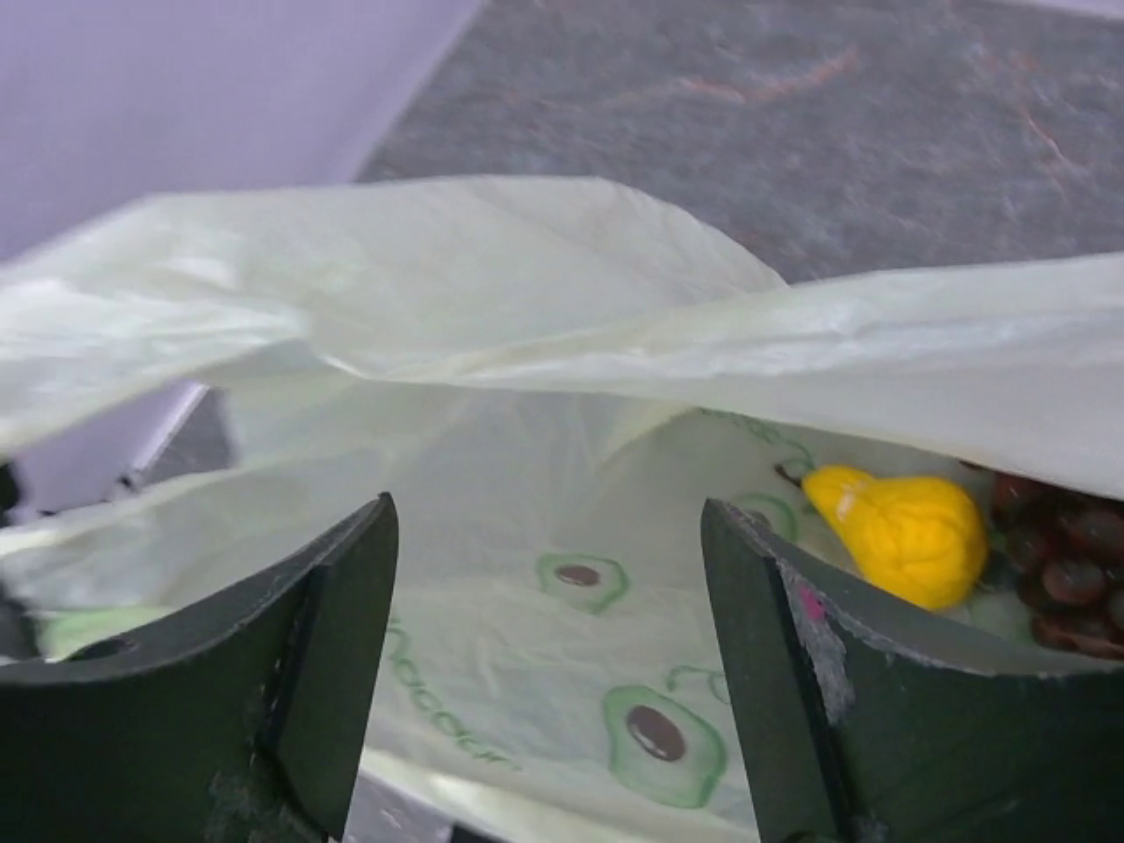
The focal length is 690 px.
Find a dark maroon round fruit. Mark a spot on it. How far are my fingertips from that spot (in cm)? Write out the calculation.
Where the fingertips would meet: at (549, 519), depth ≈ 14.9 cm
Dark maroon round fruit: at (1072, 580), depth ≈ 27.5 cm
Forward = object depth − fingertip depth = 27.5 − 14.9 = 12.6 cm
Right of the fingertips ≈ 21.0 cm
Down from the fingertips ≈ 4.3 cm
Total distance = √(forward² + right² + down²) = √(12.6² + 21.0² + 4.3²) = 24.9 cm
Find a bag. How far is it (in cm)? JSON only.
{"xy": [552, 360], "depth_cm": 14.6}
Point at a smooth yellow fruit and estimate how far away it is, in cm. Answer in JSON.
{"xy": [915, 534], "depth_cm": 30.1}
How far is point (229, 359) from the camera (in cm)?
16.3
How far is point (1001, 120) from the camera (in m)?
0.404
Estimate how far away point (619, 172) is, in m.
0.503
